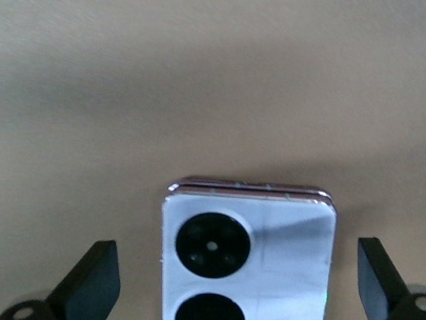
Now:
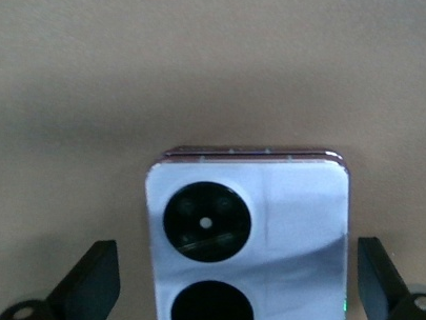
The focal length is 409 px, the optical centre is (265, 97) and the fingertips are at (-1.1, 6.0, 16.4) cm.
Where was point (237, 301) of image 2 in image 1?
[232, 311]
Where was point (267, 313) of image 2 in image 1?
out of view
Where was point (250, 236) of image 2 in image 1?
[248, 259]
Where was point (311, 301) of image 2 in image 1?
[297, 314]
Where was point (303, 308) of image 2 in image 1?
out of view
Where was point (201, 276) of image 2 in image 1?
[203, 289]
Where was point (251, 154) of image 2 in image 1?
[255, 189]
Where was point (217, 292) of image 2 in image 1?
[216, 302]
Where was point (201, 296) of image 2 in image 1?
[202, 305]
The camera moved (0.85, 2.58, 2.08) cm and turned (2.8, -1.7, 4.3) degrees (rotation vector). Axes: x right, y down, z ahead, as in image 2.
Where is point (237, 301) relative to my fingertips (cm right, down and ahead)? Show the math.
Same point in image 1: (232, 311)
Lens distortion: small
Without the rotation = (232, 311) rotated by (-2.8, 1.7, -4.3) degrees = (261, 338)
Shift in y = 338 - 301 = 37 px
Pixels from centre = 338 - 97 = 241 px
Depth = (focal length × move down - pixels from centre × move ahead) / shift = (409 × 2.58 - 241 × 2.08) / 37 = (1055.22 - 501.28) / 37 = 553.94 / 37 = 15.0 cm
Right of the camera = (x - centre x) × depth / focal length = (237 - 265) × 15.0 / 409 = -1.0 cm
Down from the camera = (y - centre y) × depth / focal length = (301 - 97) × 15.0 / 409 = 7.5 cm
Offset = (right, down, depth) - fingertips = (-1.0, 7.5, 15.0) - (-1.1, 6.0, 16.4) = (0.1, 1.5, -1.4) cm
Between the fingers? maybe
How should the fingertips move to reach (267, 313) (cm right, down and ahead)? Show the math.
Same point in image 1: out of view, so can't triangulate
Depth ≈ 14.7 cm
Right of the camera = (x - centre x) × depth / focal length = (267 - 265) × 14.7 / 409 = 0.1 cm
Down from the camera = (y - centre y) × depth / focal length = (313 - 97) × 14.7 / 409 = 7.8 cm
Offset = (right, down, depth) - fingertips = (0.1, 7.8, 14.7) - (-1.1, 6.0, 16.4) = (1.2, 1.8, -1.7) cm
Between the fingers? maybe
